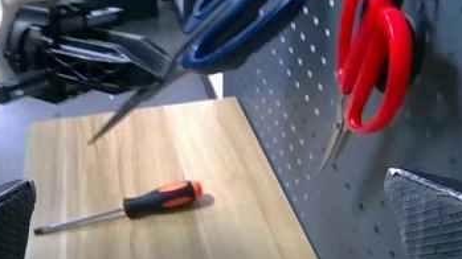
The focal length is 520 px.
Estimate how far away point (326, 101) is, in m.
0.413
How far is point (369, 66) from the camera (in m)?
0.273
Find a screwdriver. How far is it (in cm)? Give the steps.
Position in the image: (176, 194)
Endpoints: (36, 234), (201, 187)
Span in the image = sqrt((201 - 36)**2 + (234 - 187)**2) = 172 px
Physical span ~ 17.7 cm
Distance = focal length * physical span / span in the image = 520 * 17.7 / 172 = 53.5 cm
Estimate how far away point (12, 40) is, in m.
0.363
